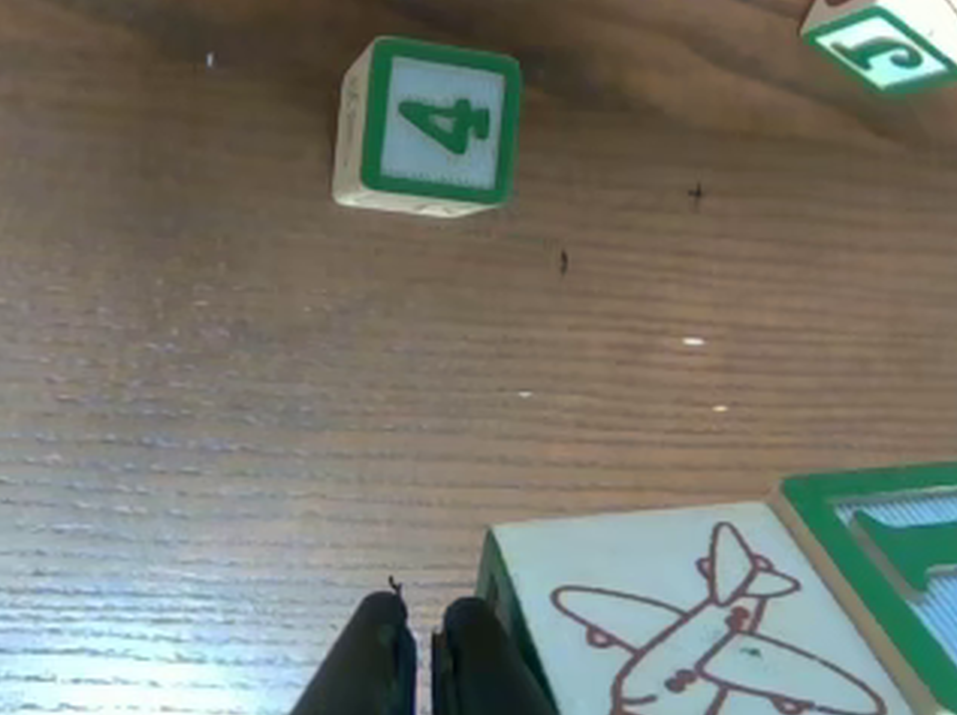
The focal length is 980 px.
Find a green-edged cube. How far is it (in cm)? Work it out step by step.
Location: (433, 98)
Endpoints: (418, 211), (437, 46)
Apparent size = sqrt((437 - 418)^2 + (211 - 46)^2) = 166 px
True size: about 3.1 cm
Distance from the camera = focal length * true size / apparent size = 980 * 3.1 / 166 = 18.3 cm
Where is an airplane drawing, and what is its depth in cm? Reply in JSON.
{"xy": [701, 650], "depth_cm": 8.4}
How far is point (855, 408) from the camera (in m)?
0.25
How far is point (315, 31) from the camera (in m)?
0.21
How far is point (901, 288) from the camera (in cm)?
25.0
